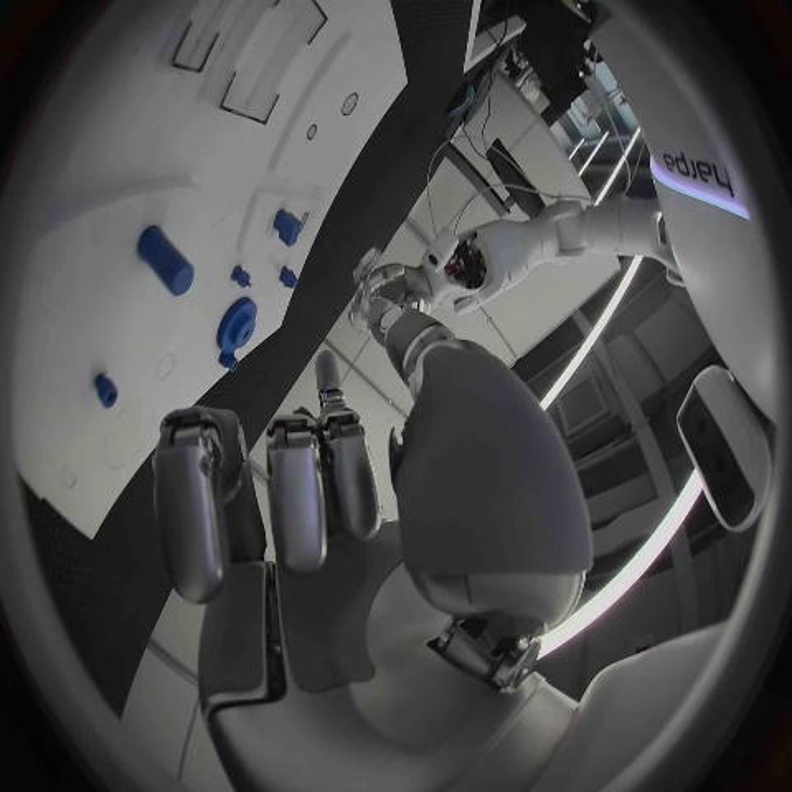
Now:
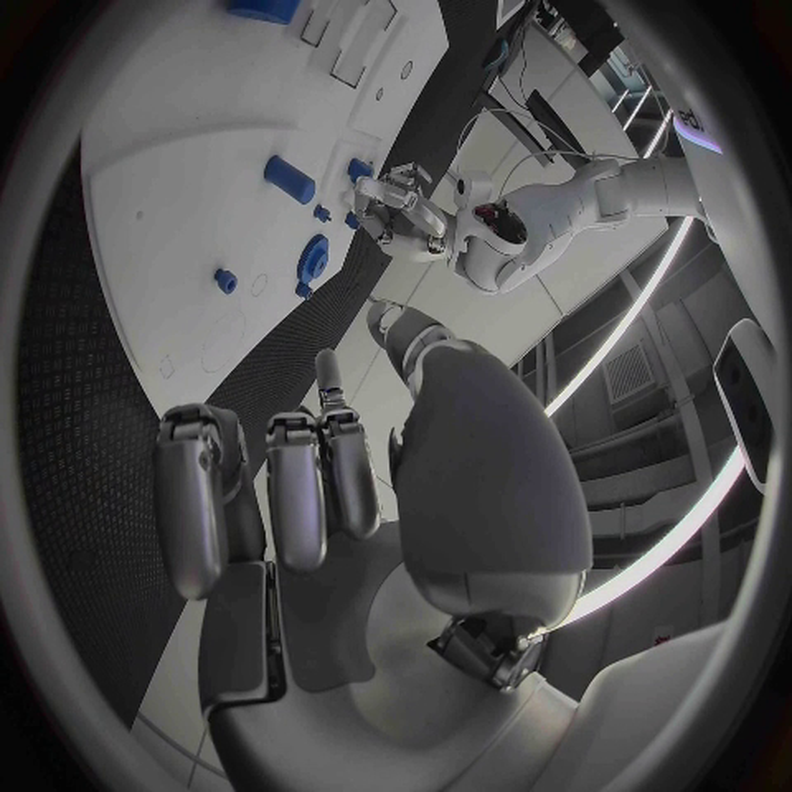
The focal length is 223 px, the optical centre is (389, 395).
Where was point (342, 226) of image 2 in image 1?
[274, 286]
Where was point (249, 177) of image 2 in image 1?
[119, 260]
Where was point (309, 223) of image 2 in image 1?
[224, 290]
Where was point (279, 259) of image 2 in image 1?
[189, 335]
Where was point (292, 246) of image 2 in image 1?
[205, 317]
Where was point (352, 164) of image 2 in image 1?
[279, 217]
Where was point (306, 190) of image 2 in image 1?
[178, 276]
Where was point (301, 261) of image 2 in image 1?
[220, 330]
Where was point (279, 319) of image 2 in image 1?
[201, 393]
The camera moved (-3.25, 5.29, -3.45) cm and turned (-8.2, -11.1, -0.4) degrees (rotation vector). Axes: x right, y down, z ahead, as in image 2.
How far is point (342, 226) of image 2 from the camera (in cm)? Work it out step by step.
In image 1: (274, 286)
Lens distortion: too large to triangulate
Depth ≈ 33.1 cm
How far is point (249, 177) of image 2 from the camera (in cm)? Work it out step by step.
In image 1: (119, 260)
Lens distortion: too large to triangulate
Depth ≈ 11.0 cm
